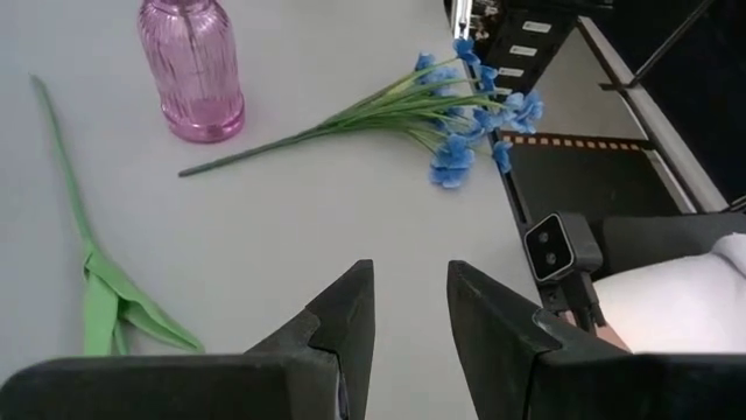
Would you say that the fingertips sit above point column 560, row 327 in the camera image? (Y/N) Y
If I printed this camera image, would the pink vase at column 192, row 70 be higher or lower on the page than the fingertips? higher
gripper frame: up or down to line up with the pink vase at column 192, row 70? up
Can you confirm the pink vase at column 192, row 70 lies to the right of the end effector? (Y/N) N
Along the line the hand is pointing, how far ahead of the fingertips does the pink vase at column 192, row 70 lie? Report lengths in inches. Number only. 7.3
